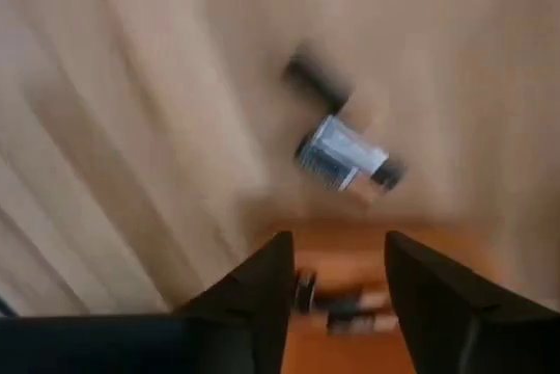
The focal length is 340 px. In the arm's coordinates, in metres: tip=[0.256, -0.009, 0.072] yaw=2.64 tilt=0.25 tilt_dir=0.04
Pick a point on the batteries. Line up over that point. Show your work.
Batteries: at (339, 156)
Where the gripper would land: (366, 150)
Error right in the picture: about -0.015 m
Error up in the picture: about -0.004 m
Picture right, in the arm's axes = (cos(yaw), sin(yaw)) = (cos(2.64), sin(2.64)) = (-0.877, 0.481)
Picture up, in the arm's axes = (-sin(yaw), cos(yaw)) = (-0.481, -0.877)
Move = error right * picture right + error up * picture up = -0.015 * (-0.877, 0.481) + (-0.004) * (-0.481, -0.877) = (0.015, -0.004) m
New position = tip + move = (0.256, -0.009) + (0.015, -0.004) = (0.271, -0.013) m
Distance to move = sqrt(0.015^2 + (-0.004)^2) = 0.016 m
Lined up to begin with (within 0.02 m)? 0.016 < 0.02, so yes
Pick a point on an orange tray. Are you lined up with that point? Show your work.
Orange tray: at (350, 258)
Where the gripper would land: (366, 150)
Error right in the picture: about -0.004 m
Error up in the picture: about -0.061 m
Picture right, in the arm's axes = (cos(yaw), sin(yaw)) = (cos(2.64), sin(2.64)) = (-0.877, 0.481)
Picture up, in the arm's axes = (-sin(yaw), cos(yaw)) = (-0.481, -0.877)
Move = error right * picture right + error up * picture up = -0.004 * (-0.877, 0.481) + (-0.061) * (-0.481, -0.877) = (0.033, 0.052) m
New position = tip + move = (0.256, -0.009) + (0.033, 0.052) = (0.289, 0.043) m
Distance to move = sqrt(0.033^2 + 0.052^2) = 0.062 m
Lined up (within 0.02 m)? 0.062 >= 0.02, so no
